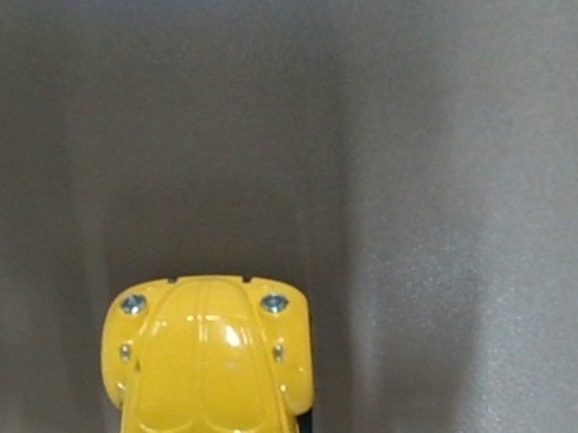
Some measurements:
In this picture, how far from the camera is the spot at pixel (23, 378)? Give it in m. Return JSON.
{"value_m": 0.163}

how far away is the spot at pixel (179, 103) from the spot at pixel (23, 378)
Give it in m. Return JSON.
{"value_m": 0.079}

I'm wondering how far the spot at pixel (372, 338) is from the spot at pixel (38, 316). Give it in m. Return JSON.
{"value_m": 0.082}

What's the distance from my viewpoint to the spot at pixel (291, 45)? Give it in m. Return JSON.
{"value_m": 0.154}

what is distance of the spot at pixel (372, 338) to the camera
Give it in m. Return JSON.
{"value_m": 0.157}

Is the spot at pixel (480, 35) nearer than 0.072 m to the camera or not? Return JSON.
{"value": false}

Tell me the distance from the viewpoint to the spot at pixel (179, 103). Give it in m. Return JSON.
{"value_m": 0.156}

